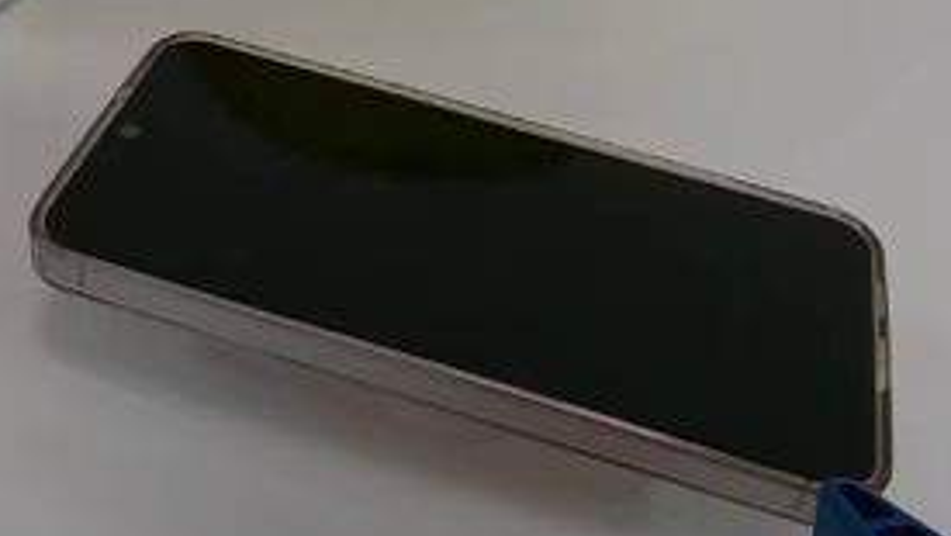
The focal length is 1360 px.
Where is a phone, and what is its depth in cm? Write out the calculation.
Position in the image: (655, 319)
Opposite edges: (86, 139), (889, 388)
Size in pixels = √((889 − 86)² + (388 − 139)²) = 841 px
Physical size ≈ 16.2 cm
Distance from the camera = focal length × physical size ÷ size in pixels = 1360 × 16.2 ÷ 841 = 26.2 cm
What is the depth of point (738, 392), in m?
0.246
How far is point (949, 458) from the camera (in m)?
0.291
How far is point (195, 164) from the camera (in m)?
0.277
